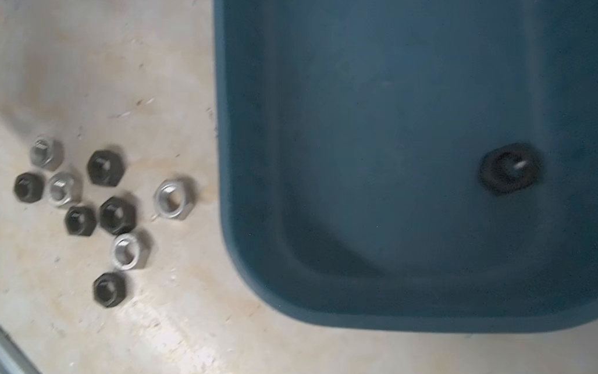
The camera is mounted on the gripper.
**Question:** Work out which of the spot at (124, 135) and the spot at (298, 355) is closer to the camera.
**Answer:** the spot at (298, 355)

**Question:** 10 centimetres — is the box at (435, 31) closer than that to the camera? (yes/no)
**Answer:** no

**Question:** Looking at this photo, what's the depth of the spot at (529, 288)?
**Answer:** approx. 20.1 centimetres

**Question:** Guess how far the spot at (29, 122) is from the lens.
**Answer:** approx. 28.8 centimetres

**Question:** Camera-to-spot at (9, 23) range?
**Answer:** approx. 30.5 centimetres

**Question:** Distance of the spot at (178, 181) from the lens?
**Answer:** approx. 24.7 centimetres

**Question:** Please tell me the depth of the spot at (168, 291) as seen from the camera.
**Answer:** approx. 24.9 centimetres

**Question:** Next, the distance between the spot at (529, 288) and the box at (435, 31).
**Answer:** approx. 13.2 centimetres

